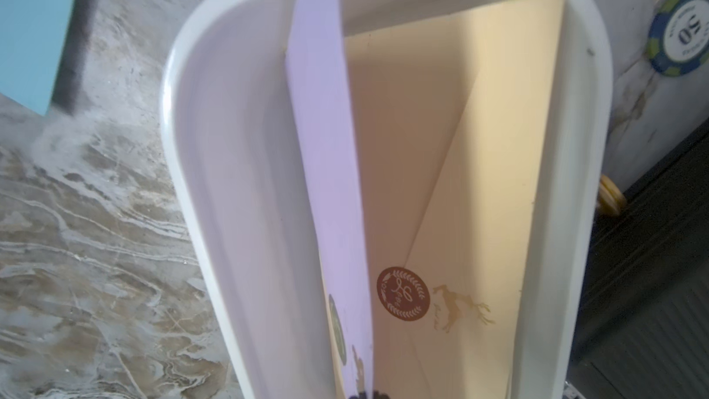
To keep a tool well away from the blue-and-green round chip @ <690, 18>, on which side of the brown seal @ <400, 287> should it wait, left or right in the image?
Left.
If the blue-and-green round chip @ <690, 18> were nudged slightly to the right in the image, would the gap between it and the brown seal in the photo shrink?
No.
